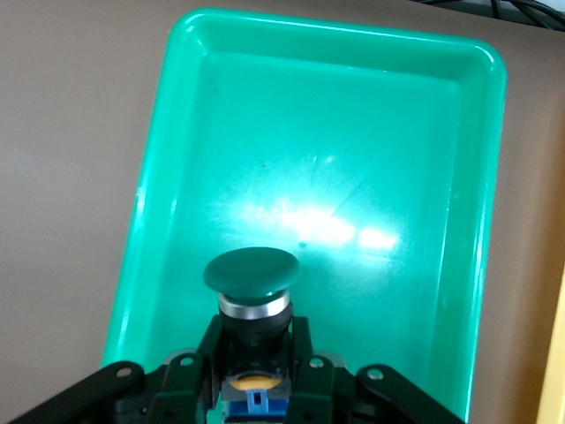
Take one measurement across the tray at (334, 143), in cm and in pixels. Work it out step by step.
True span ≈ 24.6 cm
Edges: (141, 179), (488, 232)
Span in pixels = √((488 − 141)² + (232 − 179)²) = 351 px
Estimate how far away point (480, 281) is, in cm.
22.9
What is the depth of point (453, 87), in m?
0.268
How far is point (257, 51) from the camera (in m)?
0.273
